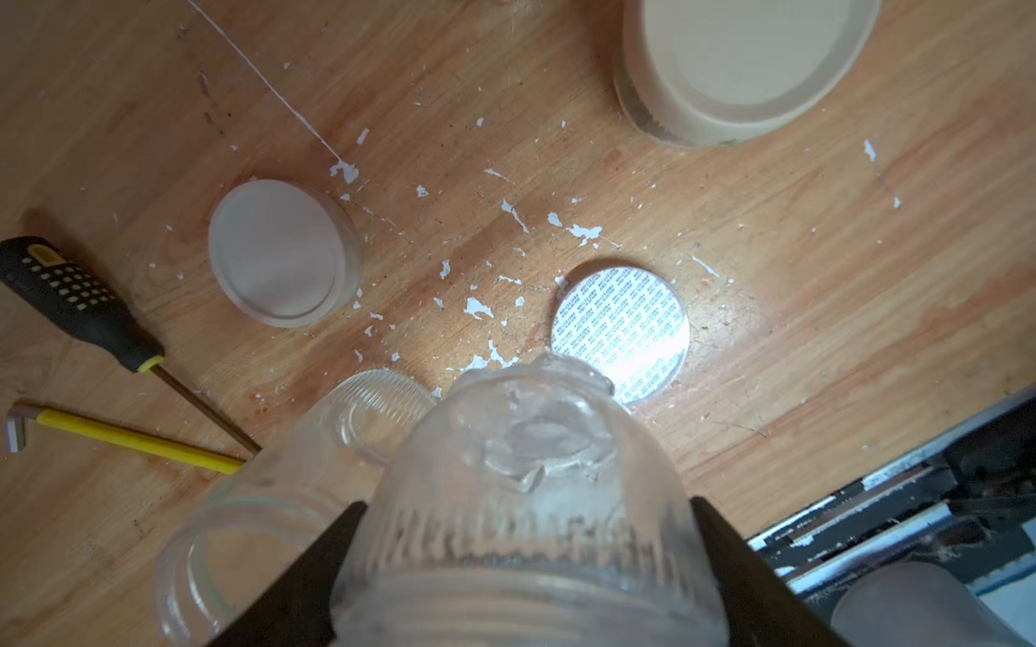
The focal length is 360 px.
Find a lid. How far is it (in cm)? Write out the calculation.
Location: (278, 248)
Opposite edges: (212, 269), (342, 237)
Span in pixels = √((342 − 212)² + (269 − 237)²) = 134 px
True span ≈ 8.0 cm
Depth = focal length × true span / span in pixels = 360 × 8.0 / 134 = 21.5 cm
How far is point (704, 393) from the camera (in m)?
0.238
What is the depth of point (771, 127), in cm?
13.6
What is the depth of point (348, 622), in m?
0.061
